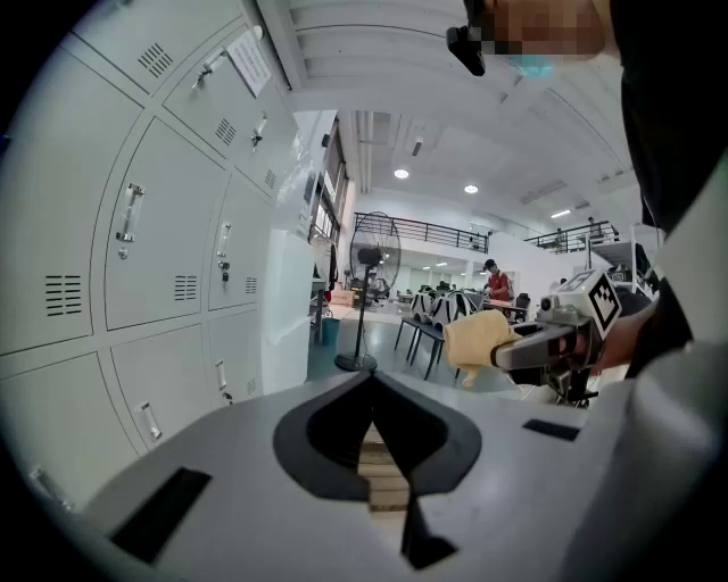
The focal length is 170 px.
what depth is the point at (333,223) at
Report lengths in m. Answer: 4.504 m
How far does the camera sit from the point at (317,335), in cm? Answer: 211.2 cm
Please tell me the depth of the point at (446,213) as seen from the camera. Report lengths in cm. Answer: 486.8 cm
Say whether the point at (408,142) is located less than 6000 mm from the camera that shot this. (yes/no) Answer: Yes
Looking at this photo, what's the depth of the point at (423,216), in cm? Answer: 492.6 cm
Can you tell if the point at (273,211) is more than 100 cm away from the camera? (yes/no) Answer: No
